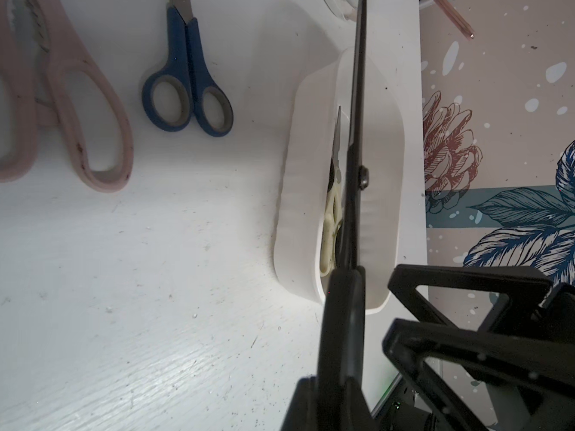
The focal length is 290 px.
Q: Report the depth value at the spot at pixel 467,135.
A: About 610 millimeters.
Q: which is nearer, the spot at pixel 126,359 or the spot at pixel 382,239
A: The spot at pixel 126,359.
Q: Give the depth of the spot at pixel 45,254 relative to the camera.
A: About 172 millimeters.
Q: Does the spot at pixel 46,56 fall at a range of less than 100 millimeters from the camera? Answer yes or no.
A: No.
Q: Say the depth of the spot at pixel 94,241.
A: About 186 millimeters.
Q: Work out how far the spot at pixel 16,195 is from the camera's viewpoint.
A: About 165 millimeters.
